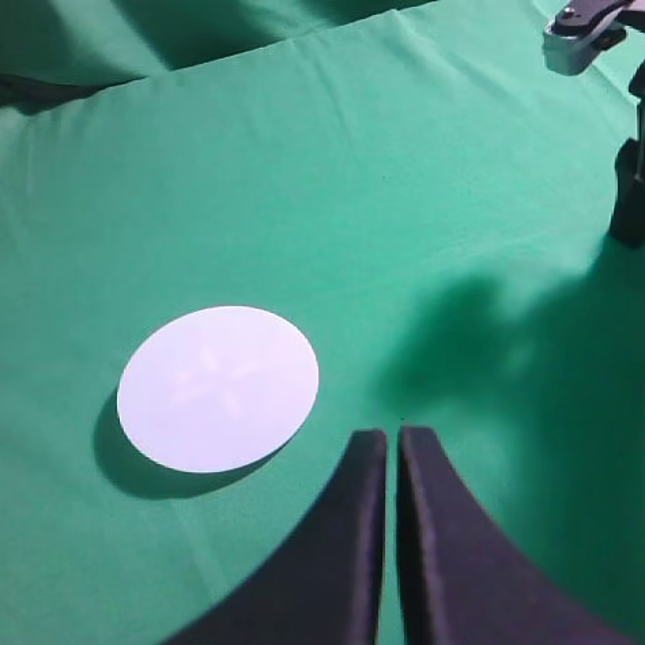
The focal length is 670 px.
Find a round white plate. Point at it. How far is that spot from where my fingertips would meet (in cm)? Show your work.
Where the fingertips would meet: at (395, 480), depth ≈ 12.0 cm
Round white plate: at (221, 387), depth ≈ 40.1 cm
Forward = object depth - fingertip depth = 40.1 - 12.0 = 28.1 cm
Right of the fingertips ≈ -9.9 cm
Down from the fingertips ≈ 1.8 cm
Total distance = sqrt(forward^2 + right^2 + down^2) = sqrt(28.1^2 + (-9.9)^2 + 1.8^2) = 29.8 cm
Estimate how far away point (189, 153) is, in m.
0.577
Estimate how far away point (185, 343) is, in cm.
42.3
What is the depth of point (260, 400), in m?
0.394
